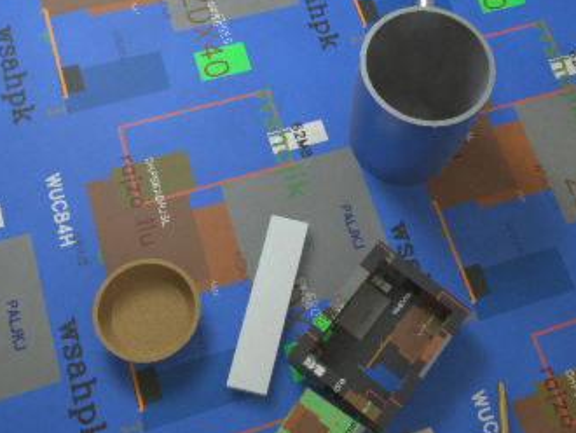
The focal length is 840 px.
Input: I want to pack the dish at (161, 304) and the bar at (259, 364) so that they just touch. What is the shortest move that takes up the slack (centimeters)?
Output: ~2 cm
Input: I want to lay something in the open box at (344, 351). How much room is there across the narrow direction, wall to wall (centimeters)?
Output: ~5 cm
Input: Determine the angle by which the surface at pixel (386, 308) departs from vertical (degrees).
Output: ~90 deg
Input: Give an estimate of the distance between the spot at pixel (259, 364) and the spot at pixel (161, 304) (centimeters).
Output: ~6 cm
